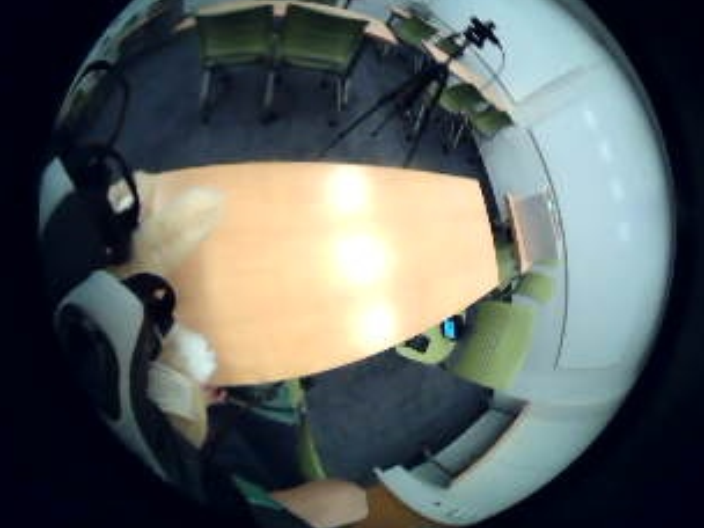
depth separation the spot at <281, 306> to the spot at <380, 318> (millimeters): 82
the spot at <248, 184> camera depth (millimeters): 301
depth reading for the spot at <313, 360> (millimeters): 343
